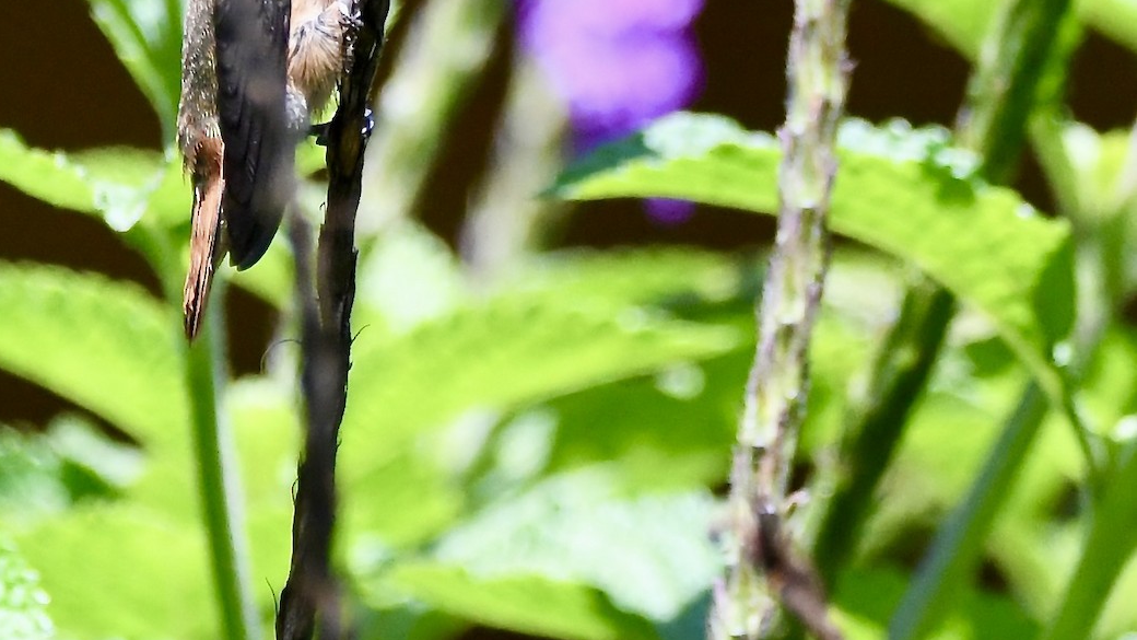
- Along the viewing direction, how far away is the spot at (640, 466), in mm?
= 393
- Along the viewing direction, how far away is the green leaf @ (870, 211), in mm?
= 278
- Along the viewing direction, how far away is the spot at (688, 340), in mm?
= 312
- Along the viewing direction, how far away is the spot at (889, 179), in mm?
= 273
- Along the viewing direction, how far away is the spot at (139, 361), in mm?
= 320
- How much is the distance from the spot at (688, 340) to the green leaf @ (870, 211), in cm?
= 4.1
